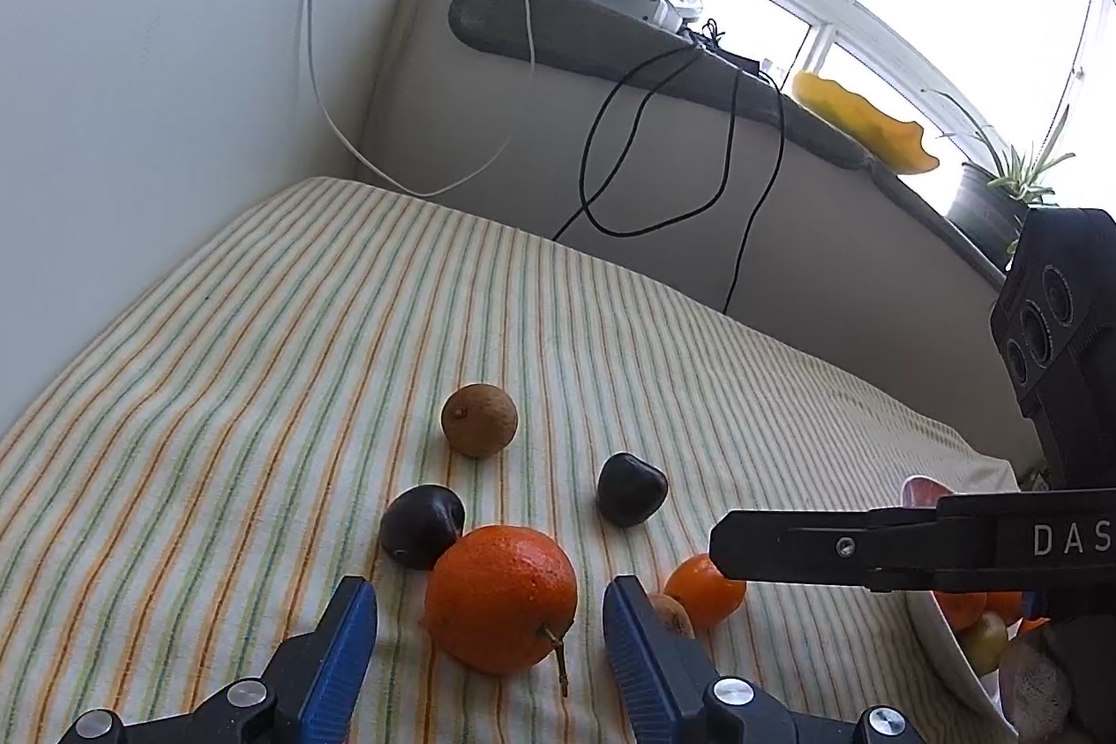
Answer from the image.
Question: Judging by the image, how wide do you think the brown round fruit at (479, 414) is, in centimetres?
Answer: About 2.5 cm, judging by the image.

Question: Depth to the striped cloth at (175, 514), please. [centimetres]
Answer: About 13.5 cm.

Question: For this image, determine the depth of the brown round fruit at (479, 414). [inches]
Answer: 7.0 in, roughly.

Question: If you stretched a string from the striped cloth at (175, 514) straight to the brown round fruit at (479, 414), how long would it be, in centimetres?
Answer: ~10.1 cm

